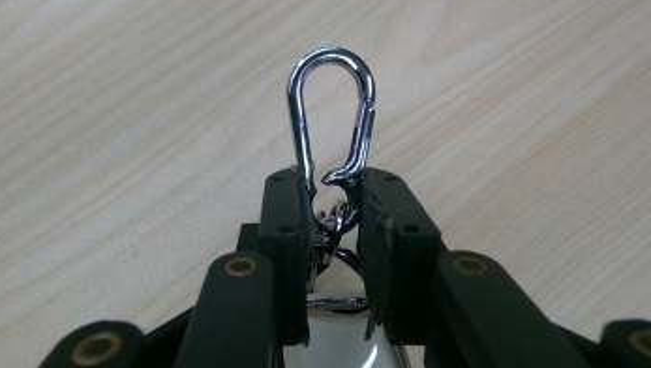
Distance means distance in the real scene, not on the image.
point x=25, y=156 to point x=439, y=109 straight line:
16.1 centimeters
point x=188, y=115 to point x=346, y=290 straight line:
8.8 centimeters
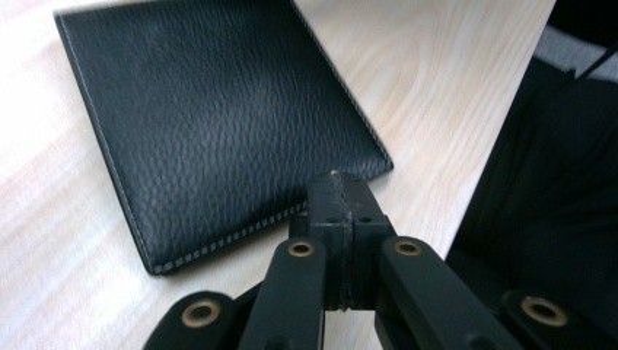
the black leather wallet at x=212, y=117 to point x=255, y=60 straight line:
3.2 centimeters
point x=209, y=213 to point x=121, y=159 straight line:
3.5 centimeters
